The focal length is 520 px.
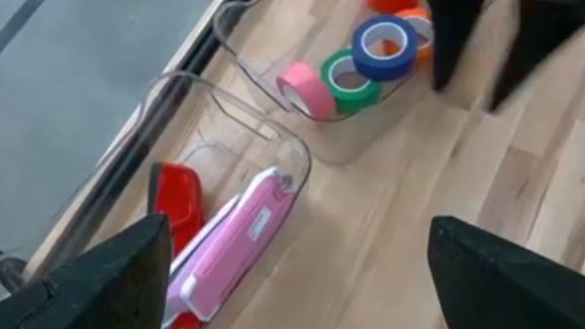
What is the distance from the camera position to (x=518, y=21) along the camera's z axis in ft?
0.978

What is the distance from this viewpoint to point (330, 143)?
517mm

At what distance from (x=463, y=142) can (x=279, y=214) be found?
7.56 inches

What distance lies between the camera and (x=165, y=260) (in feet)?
0.326

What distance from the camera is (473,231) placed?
0.099m

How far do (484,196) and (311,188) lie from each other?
0.509 feet

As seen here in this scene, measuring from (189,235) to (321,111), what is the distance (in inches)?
6.44

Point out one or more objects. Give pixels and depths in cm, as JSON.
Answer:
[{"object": "tape rolls", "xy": [369, 48], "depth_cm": 50.5}, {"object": "pink stapler", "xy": [231, 247], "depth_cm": 39.0}]

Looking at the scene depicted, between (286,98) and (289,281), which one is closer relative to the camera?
(289,281)

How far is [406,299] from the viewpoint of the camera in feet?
1.464

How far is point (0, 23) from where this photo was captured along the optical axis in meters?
1.877

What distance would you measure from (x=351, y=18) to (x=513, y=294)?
53.2 cm

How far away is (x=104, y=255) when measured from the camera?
0.081 metres

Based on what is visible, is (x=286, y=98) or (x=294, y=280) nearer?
(x=294, y=280)

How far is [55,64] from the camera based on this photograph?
174.8 cm

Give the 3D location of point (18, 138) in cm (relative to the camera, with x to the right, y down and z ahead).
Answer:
(-89.8, -8.3, 163.2)

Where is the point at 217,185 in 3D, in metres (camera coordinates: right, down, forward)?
(-0.076, 0.021, 0.513)

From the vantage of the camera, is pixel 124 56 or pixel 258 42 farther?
pixel 124 56
